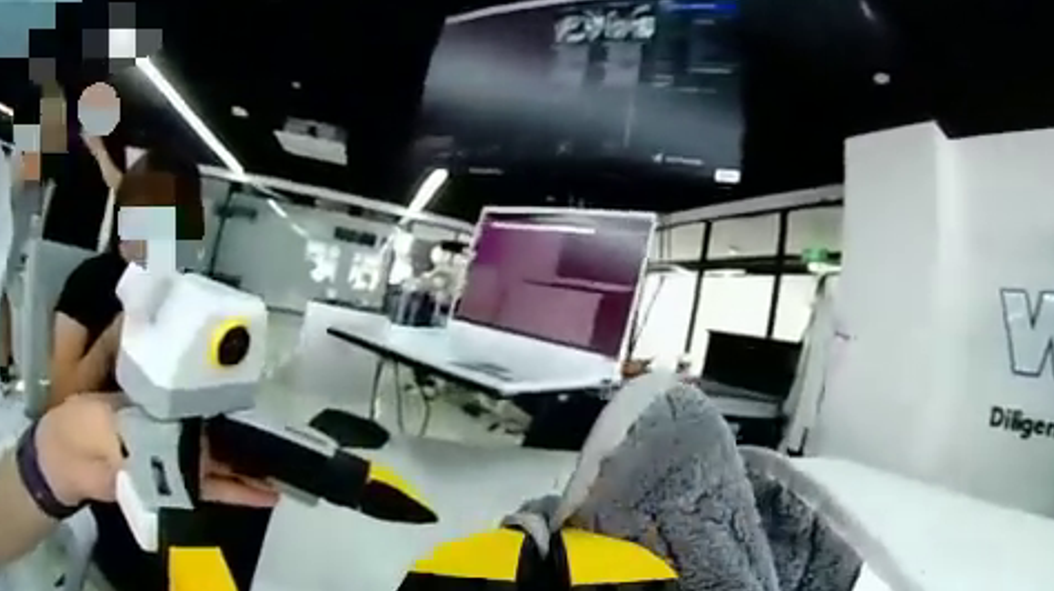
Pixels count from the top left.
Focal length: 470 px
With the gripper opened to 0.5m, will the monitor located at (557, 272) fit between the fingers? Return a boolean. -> True
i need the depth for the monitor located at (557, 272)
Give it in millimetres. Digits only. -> 743
